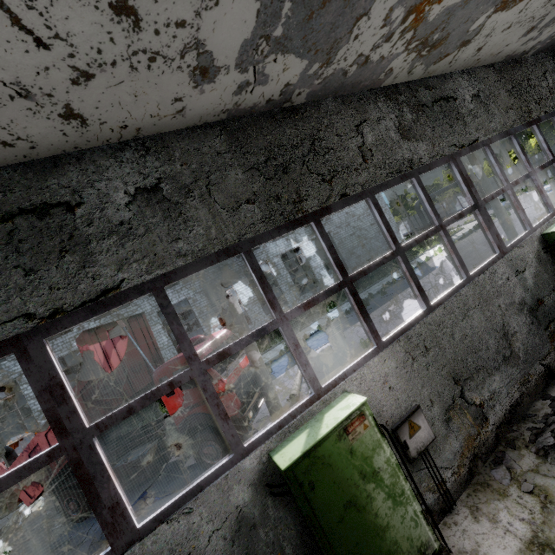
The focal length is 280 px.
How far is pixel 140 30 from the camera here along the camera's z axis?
97.3 inches

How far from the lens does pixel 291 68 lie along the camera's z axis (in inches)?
152

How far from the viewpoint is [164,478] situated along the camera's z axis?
1000 centimetres

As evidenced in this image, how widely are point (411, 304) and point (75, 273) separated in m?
15.3

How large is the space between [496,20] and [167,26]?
6.50 m

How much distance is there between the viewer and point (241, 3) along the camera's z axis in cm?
268

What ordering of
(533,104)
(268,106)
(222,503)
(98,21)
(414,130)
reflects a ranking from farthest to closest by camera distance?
(533,104) → (414,130) → (268,106) → (222,503) → (98,21)

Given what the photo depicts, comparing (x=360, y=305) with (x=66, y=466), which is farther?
(x=66, y=466)

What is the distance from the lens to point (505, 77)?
749cm

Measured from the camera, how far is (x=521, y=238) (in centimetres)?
639

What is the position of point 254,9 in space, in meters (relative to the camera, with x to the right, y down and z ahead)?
(-0.23, -2.70, 2.80)

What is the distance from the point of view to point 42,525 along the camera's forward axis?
10.3 metres

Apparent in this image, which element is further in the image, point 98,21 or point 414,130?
point 414,130

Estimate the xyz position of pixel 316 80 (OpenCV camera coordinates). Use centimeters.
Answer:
(61, -312, 438)

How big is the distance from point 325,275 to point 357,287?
5035 millimetres

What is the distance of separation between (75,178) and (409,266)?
5.19 metres

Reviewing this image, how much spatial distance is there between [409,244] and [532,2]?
532 cm

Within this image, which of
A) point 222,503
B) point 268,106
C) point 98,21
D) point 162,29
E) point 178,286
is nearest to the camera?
point 98,21

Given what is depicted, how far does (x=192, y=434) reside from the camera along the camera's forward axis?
9.09 metres

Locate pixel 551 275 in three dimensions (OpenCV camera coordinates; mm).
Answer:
(6370, -50, 6461)

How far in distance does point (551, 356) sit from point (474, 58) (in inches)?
275

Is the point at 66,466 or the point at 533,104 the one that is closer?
the point at 533,104

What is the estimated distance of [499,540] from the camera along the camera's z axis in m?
3.64
